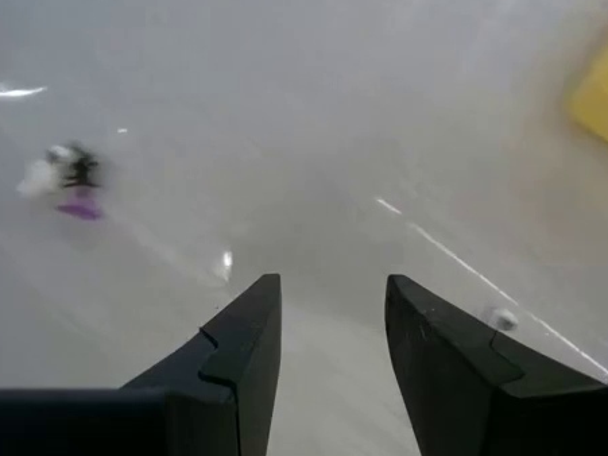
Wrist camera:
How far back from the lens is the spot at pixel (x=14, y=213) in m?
0.253 meters
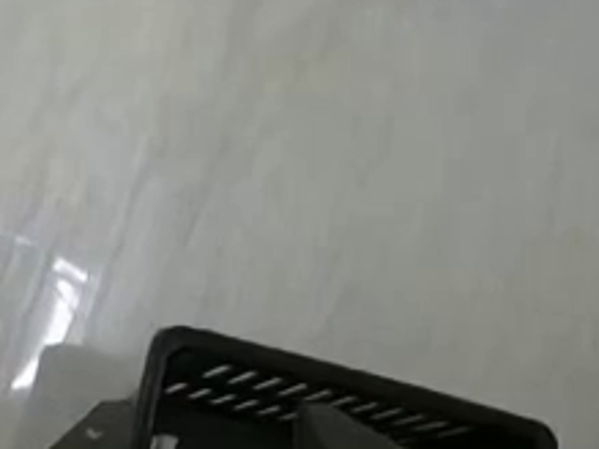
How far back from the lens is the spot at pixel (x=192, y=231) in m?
0.253 meters
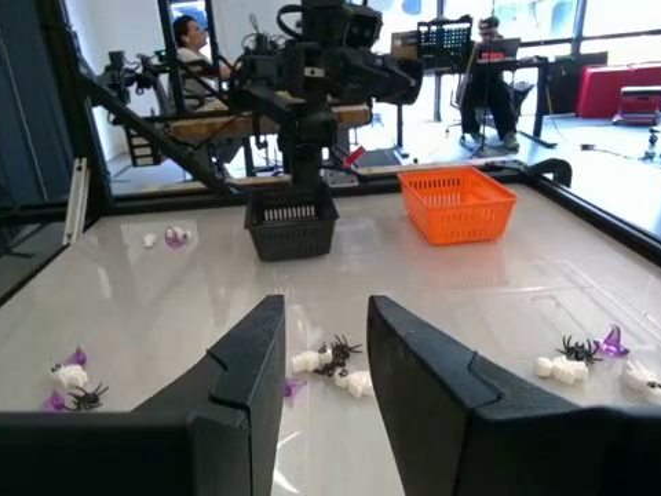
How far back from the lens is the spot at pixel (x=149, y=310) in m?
0.455 meters
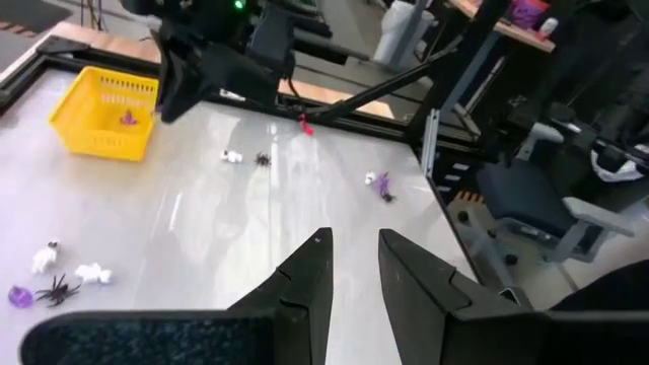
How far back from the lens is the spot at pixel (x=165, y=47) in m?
0.315 meters
